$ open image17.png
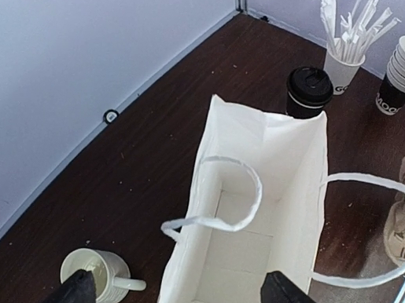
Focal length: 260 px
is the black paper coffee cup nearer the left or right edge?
right
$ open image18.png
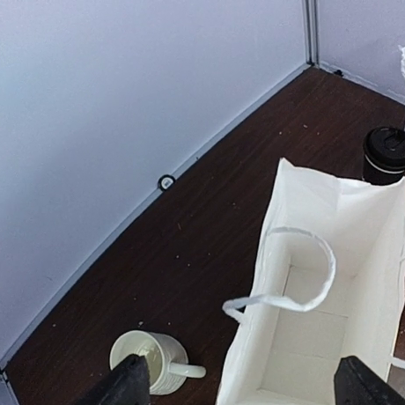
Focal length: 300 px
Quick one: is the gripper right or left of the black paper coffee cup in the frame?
left
